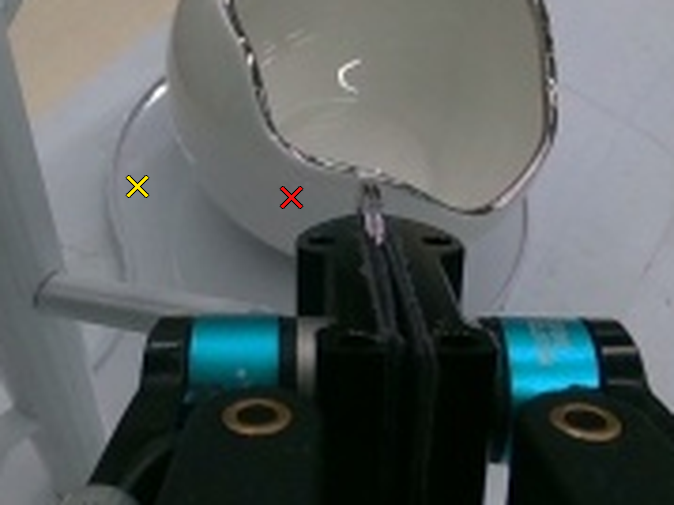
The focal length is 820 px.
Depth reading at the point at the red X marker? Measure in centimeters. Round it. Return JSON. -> {"result_cm": 24}
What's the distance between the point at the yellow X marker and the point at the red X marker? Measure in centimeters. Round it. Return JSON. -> {"result_cm": 9}
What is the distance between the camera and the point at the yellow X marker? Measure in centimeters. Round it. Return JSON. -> {"result_cm": 31}
